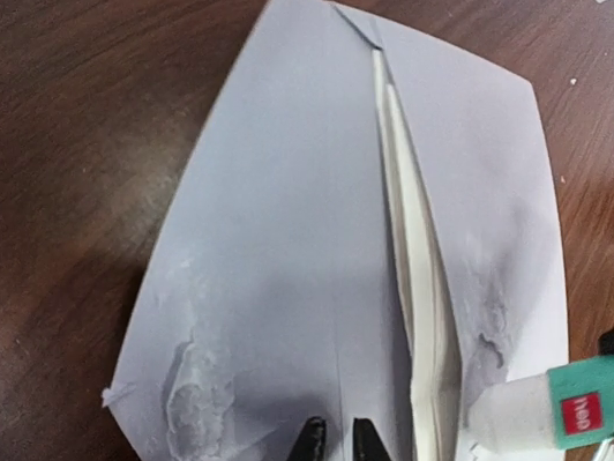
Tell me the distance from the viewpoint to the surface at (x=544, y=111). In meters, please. ~0.160m.
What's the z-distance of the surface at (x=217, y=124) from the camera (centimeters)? ~9.4cm.
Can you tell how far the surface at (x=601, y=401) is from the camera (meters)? ~0.066m.
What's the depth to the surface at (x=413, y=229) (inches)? ~4.4in.
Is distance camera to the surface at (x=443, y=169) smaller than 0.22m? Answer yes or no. Yes.
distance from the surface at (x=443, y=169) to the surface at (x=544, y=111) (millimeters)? ~88mm.
